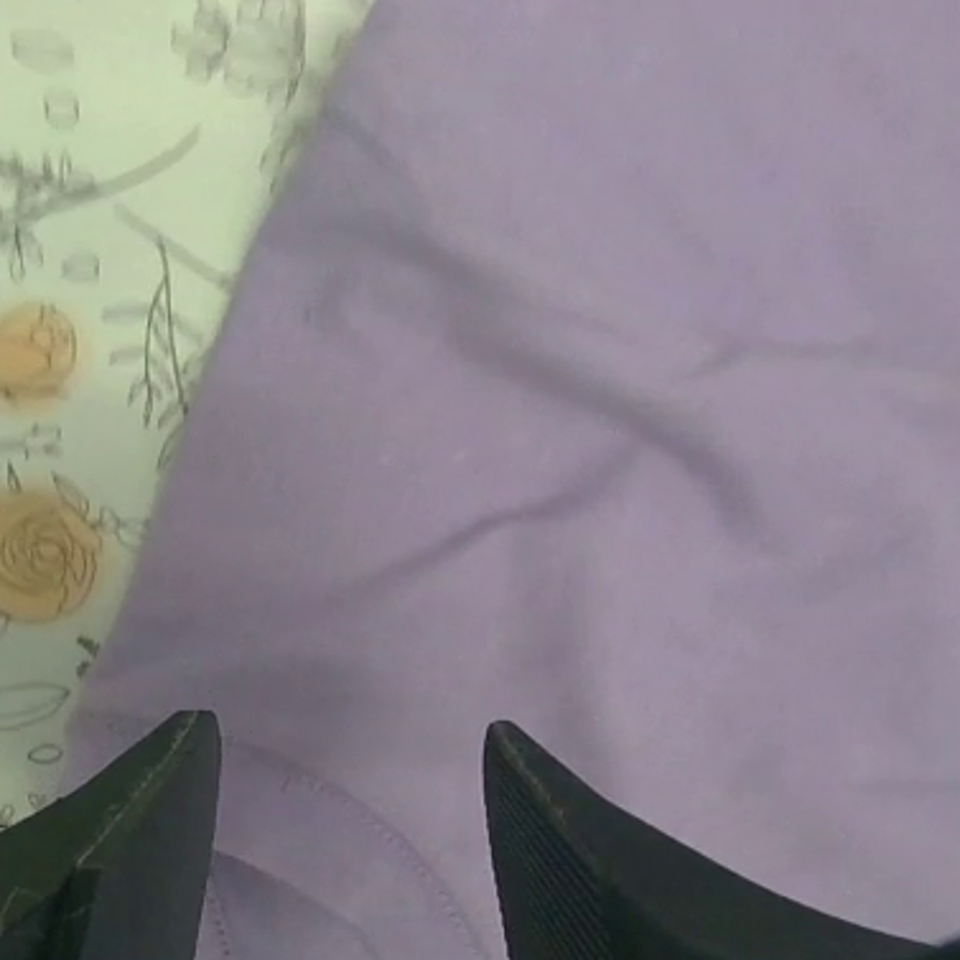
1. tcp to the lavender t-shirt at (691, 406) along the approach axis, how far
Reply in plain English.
About 8.0 centimeters, forward only.
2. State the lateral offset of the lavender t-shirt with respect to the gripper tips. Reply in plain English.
Roughly 6.9 centimeters right.
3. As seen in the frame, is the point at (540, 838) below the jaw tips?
Yes.
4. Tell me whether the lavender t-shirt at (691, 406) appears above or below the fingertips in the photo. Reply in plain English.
In the photo, the lavender t-shirt at (691, 406) is above the fingertips.
